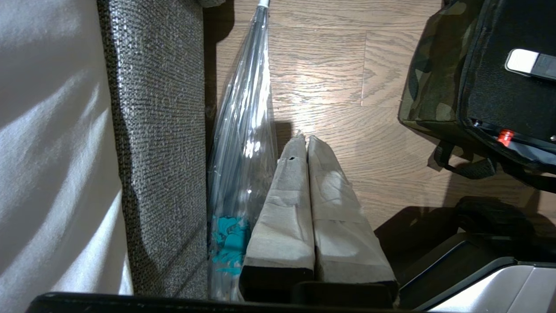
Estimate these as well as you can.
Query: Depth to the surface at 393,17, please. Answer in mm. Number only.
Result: 496
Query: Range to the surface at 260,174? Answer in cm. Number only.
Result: 49
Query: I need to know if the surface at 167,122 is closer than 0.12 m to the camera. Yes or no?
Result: No
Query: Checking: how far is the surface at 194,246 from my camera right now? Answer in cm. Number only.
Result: 38
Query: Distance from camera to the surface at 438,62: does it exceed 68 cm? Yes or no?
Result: No
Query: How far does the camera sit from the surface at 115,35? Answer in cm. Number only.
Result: 21
